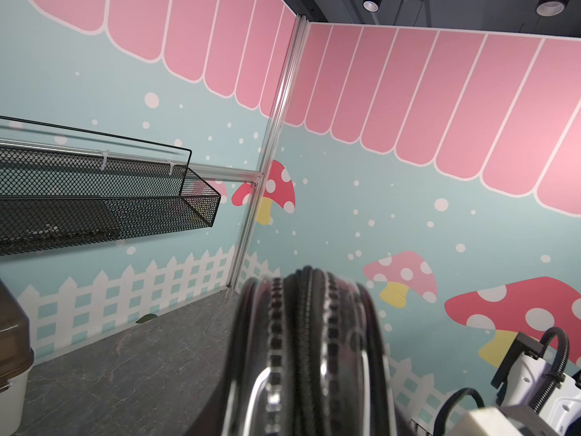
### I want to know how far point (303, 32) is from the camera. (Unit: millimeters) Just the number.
792

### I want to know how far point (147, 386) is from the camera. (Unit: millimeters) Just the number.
560

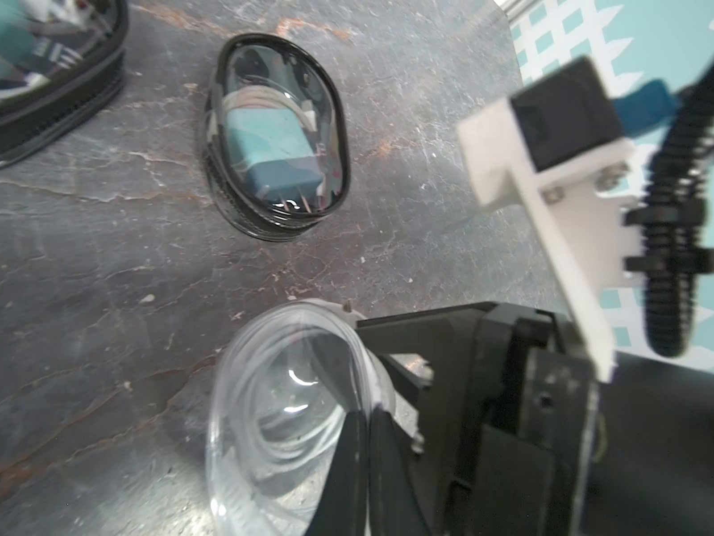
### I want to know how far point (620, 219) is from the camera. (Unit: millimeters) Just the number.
96

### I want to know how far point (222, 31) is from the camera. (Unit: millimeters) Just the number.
189

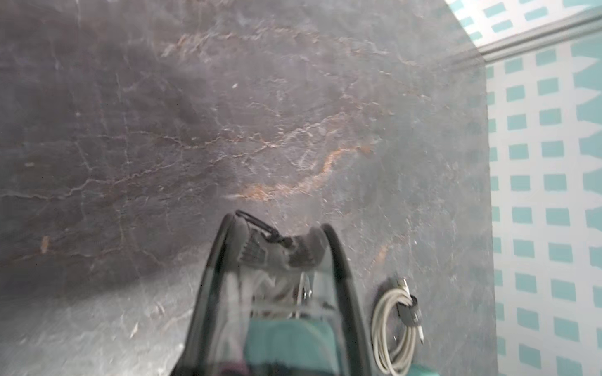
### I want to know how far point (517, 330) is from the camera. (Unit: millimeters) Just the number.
605

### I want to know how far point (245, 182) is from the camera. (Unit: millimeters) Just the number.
173

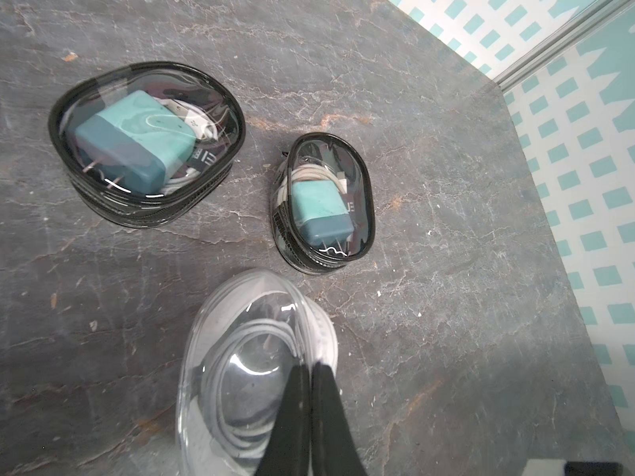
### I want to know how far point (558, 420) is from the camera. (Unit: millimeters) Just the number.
343

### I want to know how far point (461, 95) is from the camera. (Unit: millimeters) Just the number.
494

